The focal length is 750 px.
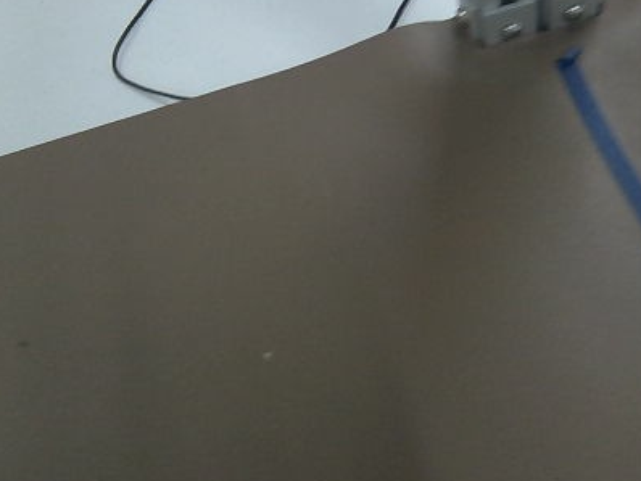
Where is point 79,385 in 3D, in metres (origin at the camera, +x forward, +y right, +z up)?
(0.315, -0.098, -0.059)

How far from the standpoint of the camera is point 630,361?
268mm

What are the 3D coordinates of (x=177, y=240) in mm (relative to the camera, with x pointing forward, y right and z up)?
(334, -63, 0)

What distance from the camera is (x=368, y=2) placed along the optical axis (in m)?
0.497

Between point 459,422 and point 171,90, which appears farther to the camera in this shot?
point 171,90

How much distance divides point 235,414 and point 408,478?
0.230ft

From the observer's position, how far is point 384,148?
1.081 ft

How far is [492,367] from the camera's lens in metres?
0.279

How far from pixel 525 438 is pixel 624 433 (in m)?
0.033

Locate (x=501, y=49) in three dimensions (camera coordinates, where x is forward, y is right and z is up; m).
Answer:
(0.338, 0.084, 0.089)

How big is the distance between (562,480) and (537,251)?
0.085 metres

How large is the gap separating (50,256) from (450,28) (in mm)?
214

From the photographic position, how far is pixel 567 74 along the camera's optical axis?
323mm

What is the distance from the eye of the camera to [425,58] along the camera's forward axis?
345 millimetres

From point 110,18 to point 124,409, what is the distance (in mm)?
345

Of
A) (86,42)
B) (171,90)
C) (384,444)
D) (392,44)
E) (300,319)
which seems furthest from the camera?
(86,42)

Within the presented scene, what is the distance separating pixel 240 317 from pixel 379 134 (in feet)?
0.333

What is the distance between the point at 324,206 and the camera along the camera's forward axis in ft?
1.065

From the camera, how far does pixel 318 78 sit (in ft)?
1.165

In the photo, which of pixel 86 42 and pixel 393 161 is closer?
pixel 393 161

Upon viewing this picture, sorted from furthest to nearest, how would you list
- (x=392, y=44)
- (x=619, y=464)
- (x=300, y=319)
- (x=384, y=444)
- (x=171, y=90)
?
(x=171, y=90)
(x=392, y=44)
(x=300, y=319)
(x=384, y=444)
(x=619, y=464)

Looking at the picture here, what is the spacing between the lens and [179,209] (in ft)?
1.120
